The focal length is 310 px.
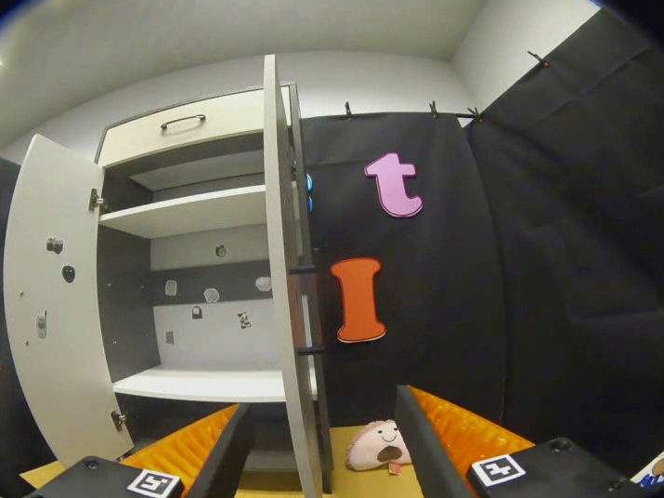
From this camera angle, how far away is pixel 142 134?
2.005ft

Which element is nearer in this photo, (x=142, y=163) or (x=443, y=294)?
(x=142, y=163)

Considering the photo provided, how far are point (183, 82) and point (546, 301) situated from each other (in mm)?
2601

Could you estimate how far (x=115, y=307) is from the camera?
631 millimetres

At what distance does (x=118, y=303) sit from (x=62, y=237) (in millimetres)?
280

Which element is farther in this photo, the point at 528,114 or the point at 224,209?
the point at 528,114

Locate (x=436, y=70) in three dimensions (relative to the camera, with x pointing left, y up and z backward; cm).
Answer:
(-88.6, 172.3, -196.3)

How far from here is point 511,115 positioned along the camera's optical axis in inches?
35.90

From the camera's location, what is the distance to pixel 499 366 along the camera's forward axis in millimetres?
927

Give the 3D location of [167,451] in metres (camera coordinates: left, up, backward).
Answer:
(0.064, -0.088, -0.076)

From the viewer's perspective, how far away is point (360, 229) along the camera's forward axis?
1076mm

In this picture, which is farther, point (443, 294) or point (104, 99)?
point (104, 99)

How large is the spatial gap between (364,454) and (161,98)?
2.537 meters

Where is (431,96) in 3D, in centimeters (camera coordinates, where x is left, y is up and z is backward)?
(-76.3, 133.3, -189.9)

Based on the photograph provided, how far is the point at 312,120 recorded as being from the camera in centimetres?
120.1

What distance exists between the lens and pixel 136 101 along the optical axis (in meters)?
1.591

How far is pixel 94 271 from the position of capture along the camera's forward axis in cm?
55.6

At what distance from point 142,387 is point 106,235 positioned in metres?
0.460

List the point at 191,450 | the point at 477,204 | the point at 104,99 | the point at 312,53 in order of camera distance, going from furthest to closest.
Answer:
the point at 312,53 > the point at 104,99 > the point at 477,204 > the point at 191,450

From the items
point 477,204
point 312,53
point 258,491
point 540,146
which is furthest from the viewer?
point 312,53

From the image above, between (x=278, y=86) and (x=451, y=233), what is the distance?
886 millimetres

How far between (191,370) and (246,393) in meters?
0.299

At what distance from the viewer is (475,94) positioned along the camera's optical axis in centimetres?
179.5
